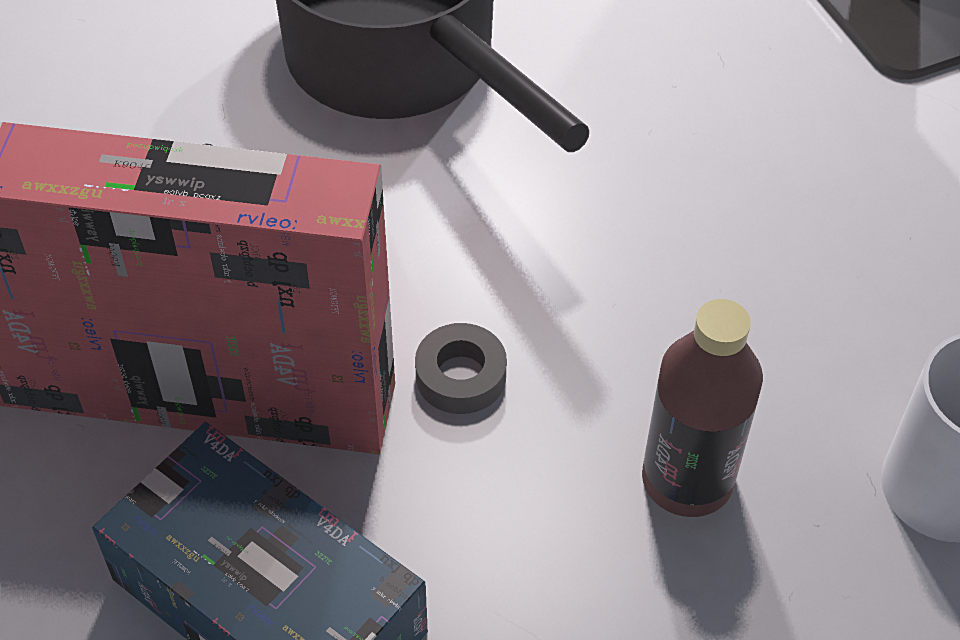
### How far does the box located at x=251, y=555 lie from the point of view of this shot?
around 86.9 centimetres

### Report the depth value at the bottle located at x=702, y=413.
around 87.0 centimetres

### Is the spot at pixel x=140, y=171 more remote from the camera than the spot at pixel x=354, y=49? (Y/N)
N

### Distance from the bottle located at x=702, y=413 to the box located at x=251, y=555?
around 26.9 centimetres

### Depth to the spot at pixel x=719, y=422, please.
around 87.5 centimetres

### What is the distance between the camera and the spot at pixel x=103, y=404?
around 98.7 centimetres

### So is the spot at pixel x=207, y=136 further from the camera than 200 centimetres, would you say? (Y/N)
N

